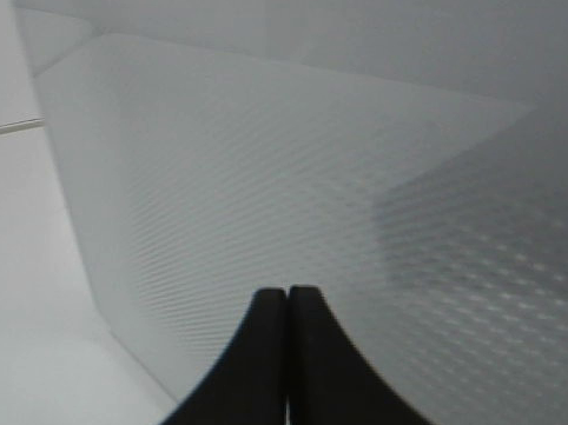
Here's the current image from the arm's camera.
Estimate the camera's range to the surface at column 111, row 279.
10.6 inches
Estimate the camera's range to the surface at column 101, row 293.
11.4 inches
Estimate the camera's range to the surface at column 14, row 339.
12.9 inches
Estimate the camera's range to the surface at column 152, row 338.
10.6 inches
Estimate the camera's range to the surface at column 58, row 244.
15.1 inches
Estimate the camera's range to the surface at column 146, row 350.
11.2 inches
